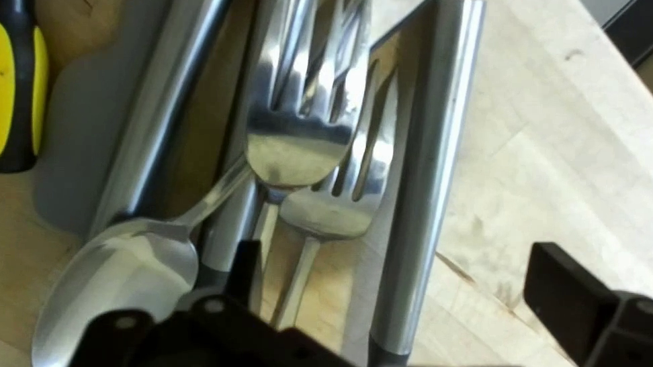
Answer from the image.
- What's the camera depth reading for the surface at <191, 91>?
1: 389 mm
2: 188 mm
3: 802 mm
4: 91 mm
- 2
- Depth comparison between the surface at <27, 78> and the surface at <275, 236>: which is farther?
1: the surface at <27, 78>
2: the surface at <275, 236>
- 2
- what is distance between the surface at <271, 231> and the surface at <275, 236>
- 24 mm
